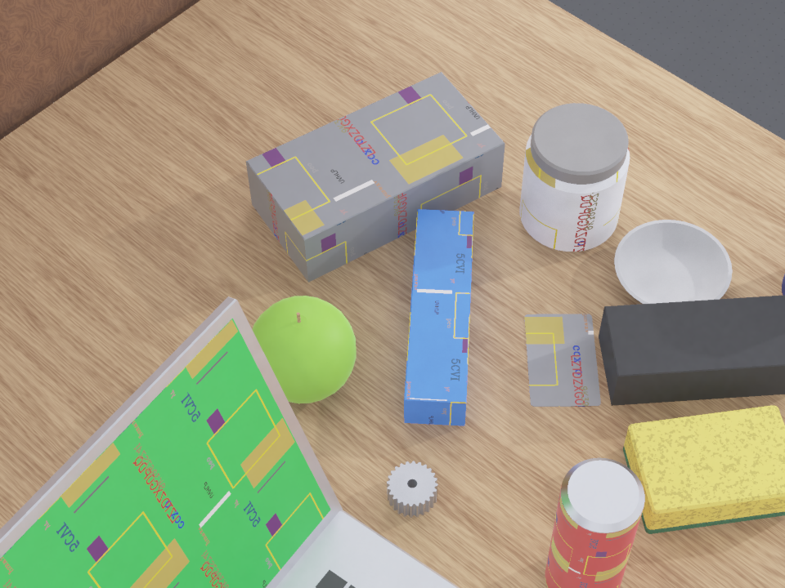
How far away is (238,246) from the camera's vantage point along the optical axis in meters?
1.171

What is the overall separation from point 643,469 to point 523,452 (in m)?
0.095

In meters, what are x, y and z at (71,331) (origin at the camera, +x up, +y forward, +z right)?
(-0.030, 1.122, -0.256)

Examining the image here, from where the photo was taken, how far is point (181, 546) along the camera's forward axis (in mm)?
895

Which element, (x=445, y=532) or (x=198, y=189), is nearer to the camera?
(x=445, y=532)

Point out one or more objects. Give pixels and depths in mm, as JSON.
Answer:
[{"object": "box", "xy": [439, 318], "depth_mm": 1084}, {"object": "can", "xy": [594, 525], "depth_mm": 873}]

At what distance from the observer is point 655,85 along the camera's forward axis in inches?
50.14

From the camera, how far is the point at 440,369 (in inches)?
41.60

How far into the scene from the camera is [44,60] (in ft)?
4.110

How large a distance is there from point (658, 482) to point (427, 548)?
172 mm

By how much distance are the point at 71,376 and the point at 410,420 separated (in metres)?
0.268

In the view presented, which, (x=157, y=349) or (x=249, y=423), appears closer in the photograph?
(x=249, y=423)

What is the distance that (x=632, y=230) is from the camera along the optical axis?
1151mm

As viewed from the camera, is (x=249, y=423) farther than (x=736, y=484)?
No

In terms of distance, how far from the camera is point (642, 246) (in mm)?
1156

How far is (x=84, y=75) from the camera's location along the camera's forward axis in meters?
1.305

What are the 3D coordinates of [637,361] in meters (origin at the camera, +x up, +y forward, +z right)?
(-0.050, 1.049, 0.183)

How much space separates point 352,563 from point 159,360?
237mm
